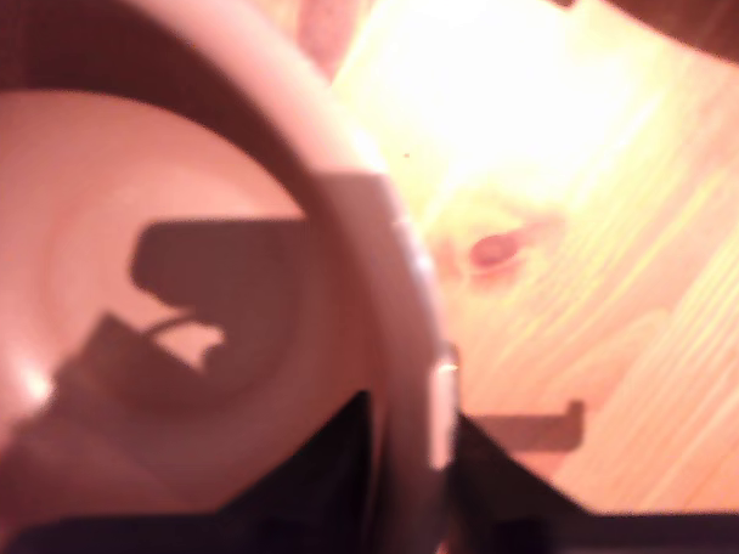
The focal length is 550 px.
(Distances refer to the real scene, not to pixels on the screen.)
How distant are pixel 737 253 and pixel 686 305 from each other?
2.5 centimetres

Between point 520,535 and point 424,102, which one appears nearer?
point 520,535

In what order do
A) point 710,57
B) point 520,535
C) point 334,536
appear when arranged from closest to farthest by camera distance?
point 520,535 < point 334,536 < point 710,57

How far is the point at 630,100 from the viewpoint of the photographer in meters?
0.187

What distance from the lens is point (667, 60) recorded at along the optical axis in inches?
7.24

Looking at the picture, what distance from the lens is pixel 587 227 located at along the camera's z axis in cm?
19.6

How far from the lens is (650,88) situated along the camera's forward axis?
7.32 inches

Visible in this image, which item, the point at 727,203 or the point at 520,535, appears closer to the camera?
the point at 520,535

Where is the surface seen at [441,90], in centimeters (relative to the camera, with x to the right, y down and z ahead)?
(2.5, -6.4, 18.9)

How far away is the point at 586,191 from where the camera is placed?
0.194m

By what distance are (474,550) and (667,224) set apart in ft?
0.502

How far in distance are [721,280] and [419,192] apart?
4.46 inches

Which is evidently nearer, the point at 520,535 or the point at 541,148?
the point at 520,535

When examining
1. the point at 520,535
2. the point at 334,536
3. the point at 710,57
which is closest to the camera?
the point at 520,535

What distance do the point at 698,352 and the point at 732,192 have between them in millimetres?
59

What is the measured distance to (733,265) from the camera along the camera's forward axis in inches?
7.75

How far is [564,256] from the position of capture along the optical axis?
0.653 ft

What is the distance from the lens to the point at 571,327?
0.204 metres

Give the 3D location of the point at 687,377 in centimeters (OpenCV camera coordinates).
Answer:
(11.9, 3.8, 20.6)

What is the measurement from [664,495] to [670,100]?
0.149 meters

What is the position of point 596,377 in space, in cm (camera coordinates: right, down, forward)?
(8.6, 3.8, 20.8)

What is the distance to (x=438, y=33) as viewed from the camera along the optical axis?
0.607ft

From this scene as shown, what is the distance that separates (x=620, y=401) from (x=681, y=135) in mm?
99
